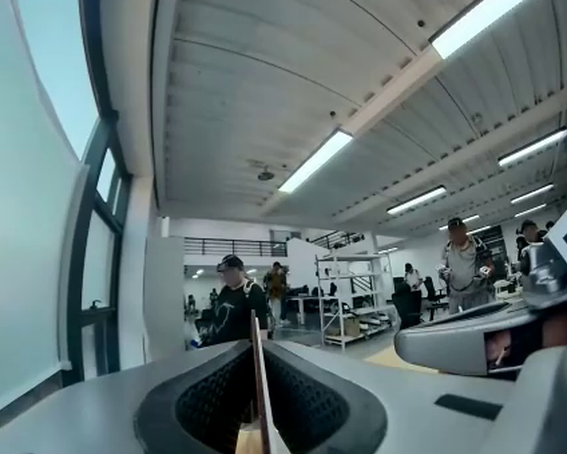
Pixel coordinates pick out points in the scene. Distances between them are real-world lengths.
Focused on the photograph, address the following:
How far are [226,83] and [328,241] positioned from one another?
4600 millimetres

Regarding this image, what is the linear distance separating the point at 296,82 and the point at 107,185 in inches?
76.31

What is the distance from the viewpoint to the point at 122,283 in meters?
1.501

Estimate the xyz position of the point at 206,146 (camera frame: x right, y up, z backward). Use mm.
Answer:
(-853, 934, -2135)

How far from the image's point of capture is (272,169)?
9.022 ft

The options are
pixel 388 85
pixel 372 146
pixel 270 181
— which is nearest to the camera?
pixel 388 85

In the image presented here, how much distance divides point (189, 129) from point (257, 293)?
5.748 ft

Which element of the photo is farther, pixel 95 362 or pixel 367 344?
pixel 367 344

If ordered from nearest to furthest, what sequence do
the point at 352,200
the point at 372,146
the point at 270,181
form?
the point at 372,146, the point at 270,181, the point at 352,200

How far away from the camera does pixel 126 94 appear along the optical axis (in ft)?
3.490

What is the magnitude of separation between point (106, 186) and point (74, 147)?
77.3 centimetres

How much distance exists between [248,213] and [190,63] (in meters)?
2.701

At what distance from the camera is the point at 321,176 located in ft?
9.965

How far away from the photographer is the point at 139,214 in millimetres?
1815

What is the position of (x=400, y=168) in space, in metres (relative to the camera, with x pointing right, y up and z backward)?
(1.812, 0.917, -2.947)

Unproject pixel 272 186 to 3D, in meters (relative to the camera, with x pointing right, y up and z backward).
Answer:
(-0.174, 0.640, -3.200)

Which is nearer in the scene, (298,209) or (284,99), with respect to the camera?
(284,99)

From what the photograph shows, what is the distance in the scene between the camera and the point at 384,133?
223.9 centimetres

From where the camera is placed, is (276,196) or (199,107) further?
(276,196)

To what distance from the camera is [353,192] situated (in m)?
3.632

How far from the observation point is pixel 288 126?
2.036 metres

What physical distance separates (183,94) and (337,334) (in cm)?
440.2

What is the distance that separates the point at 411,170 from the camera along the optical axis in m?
3.037
